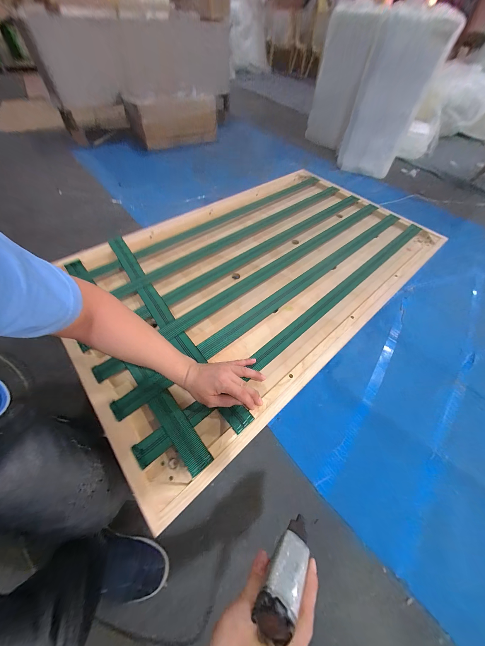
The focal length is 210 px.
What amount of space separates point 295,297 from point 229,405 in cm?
36.8

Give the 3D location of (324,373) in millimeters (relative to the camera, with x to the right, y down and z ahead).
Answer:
(352, 217, 881)

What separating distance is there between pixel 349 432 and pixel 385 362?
0.38 meters

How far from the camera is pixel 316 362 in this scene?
1.600 feet

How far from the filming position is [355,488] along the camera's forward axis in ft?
2.17

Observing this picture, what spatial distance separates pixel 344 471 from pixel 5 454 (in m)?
0.85

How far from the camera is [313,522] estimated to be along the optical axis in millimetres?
618

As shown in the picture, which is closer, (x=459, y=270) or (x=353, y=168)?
(x=459, y=270)

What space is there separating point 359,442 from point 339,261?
0.65 m

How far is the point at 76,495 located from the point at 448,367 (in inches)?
52.46

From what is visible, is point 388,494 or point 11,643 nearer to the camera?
point 11,643

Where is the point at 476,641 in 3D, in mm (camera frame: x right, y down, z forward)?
(567, 773, 498)

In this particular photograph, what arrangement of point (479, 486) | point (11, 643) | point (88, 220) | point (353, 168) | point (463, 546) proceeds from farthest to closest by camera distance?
point (353, 168)
point (88, 220)
point (479, 486)
point (463, 546)
point (11, 643)

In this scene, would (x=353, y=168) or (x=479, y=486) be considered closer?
(x=479, y=486)

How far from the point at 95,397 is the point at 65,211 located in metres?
1.79

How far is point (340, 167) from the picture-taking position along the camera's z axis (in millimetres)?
1916

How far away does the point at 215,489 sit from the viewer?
65.0 centimetres

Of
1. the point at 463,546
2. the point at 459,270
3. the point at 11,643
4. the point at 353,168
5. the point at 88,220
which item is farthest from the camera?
the point at 353,168

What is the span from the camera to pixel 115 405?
419 mm

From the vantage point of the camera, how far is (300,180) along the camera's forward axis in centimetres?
104.3

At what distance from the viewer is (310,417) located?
2.532 feet

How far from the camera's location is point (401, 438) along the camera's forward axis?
76.7cm

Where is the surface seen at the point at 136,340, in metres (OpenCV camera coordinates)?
(-0.191, 0.033, 0.371)
